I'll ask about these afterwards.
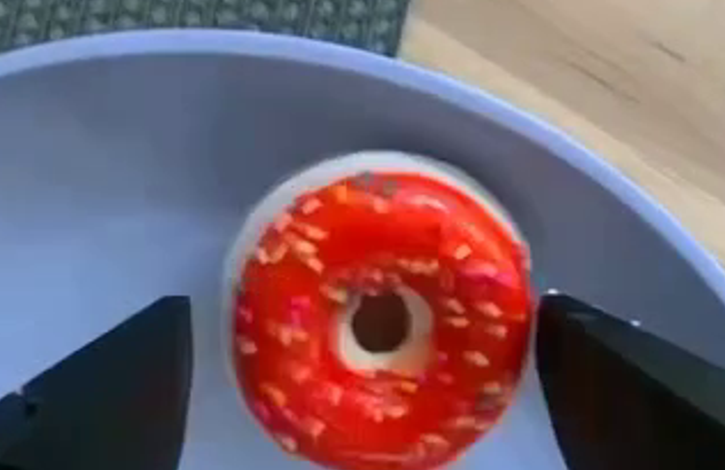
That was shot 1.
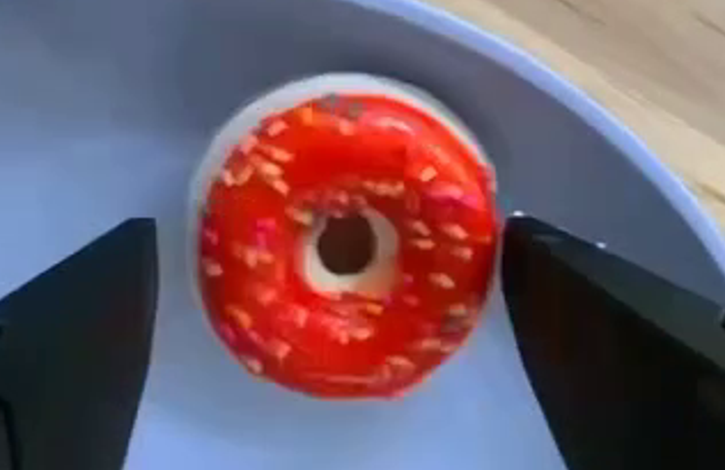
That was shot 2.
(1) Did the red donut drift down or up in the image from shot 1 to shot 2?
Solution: up
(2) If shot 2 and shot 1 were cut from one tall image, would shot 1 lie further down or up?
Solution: up
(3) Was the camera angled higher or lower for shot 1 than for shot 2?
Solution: higher
